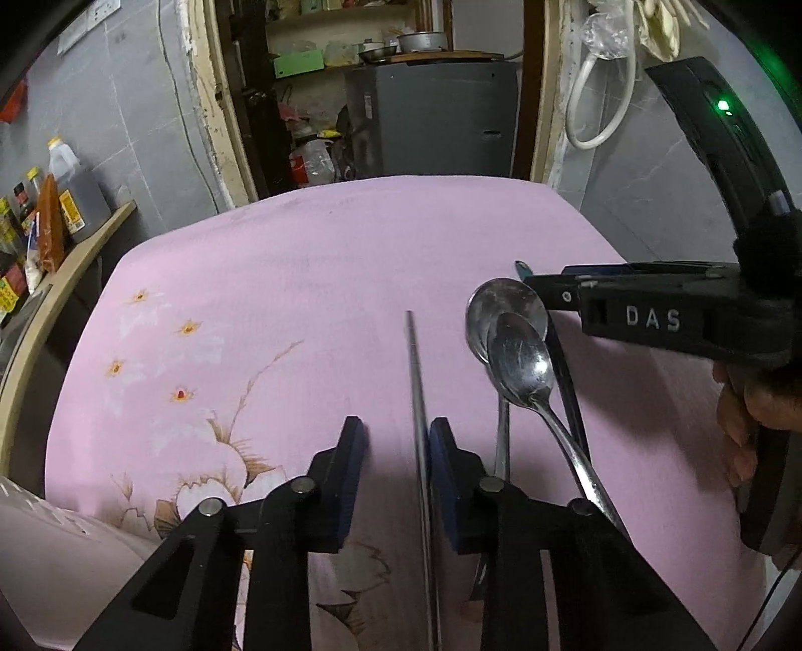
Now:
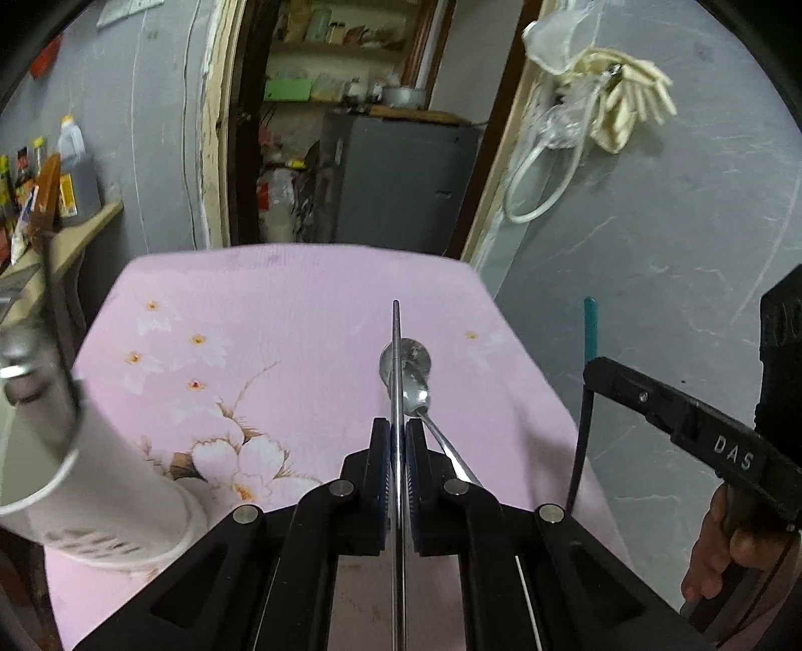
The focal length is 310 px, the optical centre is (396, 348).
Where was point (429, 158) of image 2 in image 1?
[468, 98]
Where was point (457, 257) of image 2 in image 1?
hidden
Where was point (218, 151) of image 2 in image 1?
[226, 122]
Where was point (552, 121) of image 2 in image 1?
[595, 31]
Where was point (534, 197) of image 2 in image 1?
[594, 120]
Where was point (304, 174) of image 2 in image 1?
[339, 141]
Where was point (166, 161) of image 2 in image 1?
[170, 148]
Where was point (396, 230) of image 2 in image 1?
hidden
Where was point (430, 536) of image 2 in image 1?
on the gripper
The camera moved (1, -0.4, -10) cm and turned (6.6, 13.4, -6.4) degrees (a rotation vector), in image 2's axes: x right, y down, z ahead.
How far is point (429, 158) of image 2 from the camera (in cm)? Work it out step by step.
Match in image 1: (468, 98)
Lens distortion: too large to triangulate
Estimated depth ~ 92.3 cm
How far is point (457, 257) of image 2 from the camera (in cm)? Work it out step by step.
Match in image 1: hidden, so can't triangulate
Estimated depth ~ 90.5 cm
